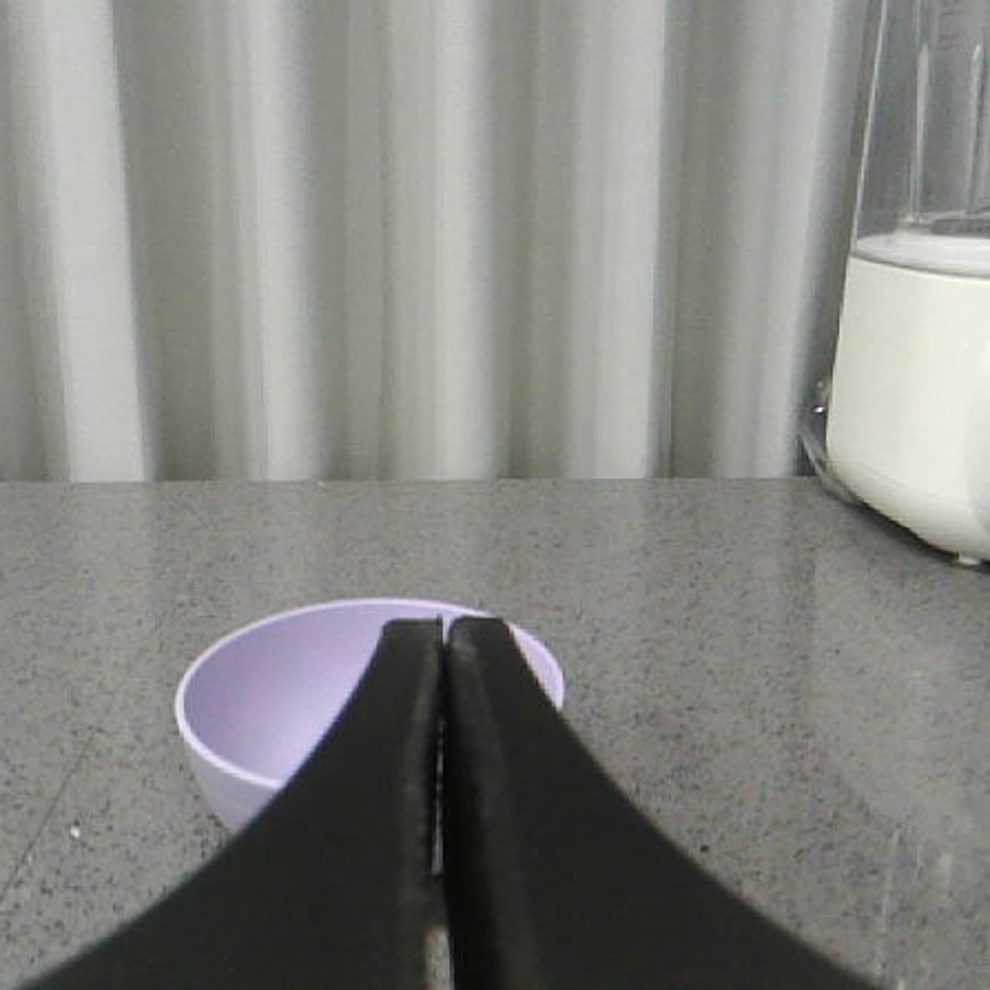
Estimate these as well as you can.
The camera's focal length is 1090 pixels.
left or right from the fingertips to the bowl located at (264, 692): Left
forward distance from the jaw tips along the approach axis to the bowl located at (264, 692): 9.8 inches
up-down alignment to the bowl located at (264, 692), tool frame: Down 6.8 inches
